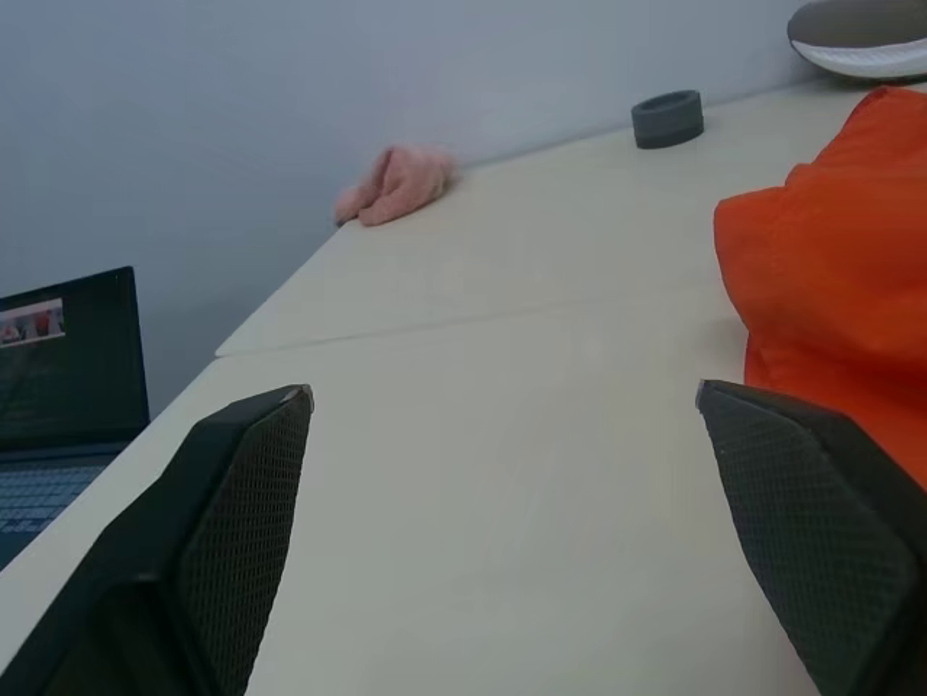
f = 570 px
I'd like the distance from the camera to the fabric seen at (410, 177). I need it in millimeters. Maybe 625 millimeters.
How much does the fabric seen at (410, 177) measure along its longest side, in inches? I'd say 6.0 inches.
